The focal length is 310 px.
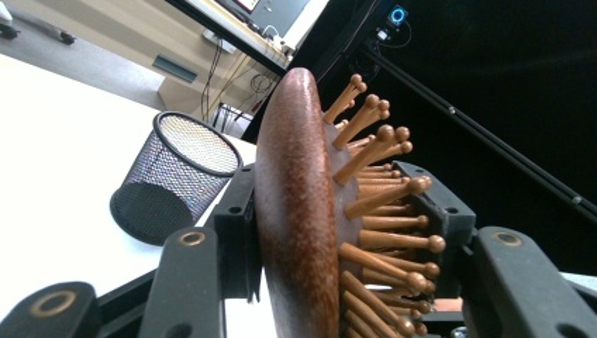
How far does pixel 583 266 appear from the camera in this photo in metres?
0.956

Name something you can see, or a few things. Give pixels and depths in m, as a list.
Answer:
- hairbrush [310,233]: 0.066 m

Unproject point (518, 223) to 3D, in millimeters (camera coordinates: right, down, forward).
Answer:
(769, 190, 1063)

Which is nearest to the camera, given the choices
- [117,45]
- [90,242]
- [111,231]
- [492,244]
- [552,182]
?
[492,244]

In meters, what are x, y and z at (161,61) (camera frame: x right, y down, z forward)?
(-0.653, -0.509, 1.435)

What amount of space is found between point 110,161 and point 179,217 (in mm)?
122

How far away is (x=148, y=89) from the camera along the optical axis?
6.631 feet

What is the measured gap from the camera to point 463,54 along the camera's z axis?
124.1cm

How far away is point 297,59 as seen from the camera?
1474mm

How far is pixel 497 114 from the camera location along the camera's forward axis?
1.123 metres

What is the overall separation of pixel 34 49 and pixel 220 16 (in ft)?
3.183

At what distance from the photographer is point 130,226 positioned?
27.3cm

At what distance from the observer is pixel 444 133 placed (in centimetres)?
124.2

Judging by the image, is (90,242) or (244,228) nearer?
(244,228)

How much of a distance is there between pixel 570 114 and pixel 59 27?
1.862 m

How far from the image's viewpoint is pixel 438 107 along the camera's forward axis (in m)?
1.227

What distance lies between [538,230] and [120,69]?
2.343 m

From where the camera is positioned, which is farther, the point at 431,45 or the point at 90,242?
the point at 431,45
